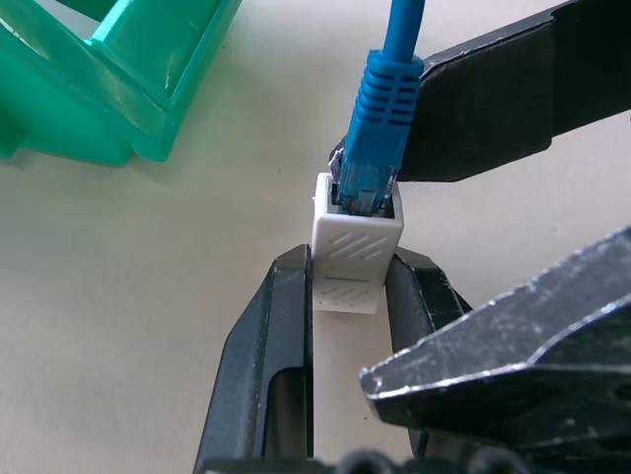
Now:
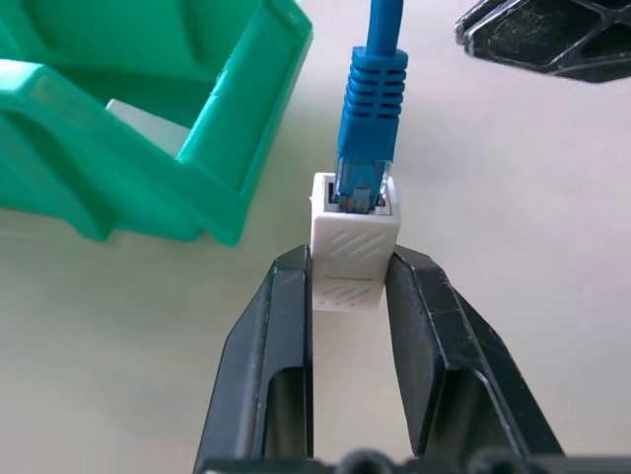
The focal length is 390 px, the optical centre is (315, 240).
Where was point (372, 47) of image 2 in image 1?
on the gripper
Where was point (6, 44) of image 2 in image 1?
out of view
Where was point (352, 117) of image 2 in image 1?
on the gripper
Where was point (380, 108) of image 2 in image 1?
on the gripper
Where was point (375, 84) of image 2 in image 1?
on the gripper
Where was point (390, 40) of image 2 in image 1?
on the gripper
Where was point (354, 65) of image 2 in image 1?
on the gripper
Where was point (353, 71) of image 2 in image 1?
on the gripper
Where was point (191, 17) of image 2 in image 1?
out of view
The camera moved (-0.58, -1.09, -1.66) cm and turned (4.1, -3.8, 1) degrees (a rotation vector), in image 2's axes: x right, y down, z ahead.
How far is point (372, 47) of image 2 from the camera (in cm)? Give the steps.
In image 1: it moves with the camera, so can't triangulate
Estimated depth ~ 7.1 cm
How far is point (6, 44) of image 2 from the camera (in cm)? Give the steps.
In image 1: out of view, so can't triangulate
Estimated depth ~ 18.1 cm
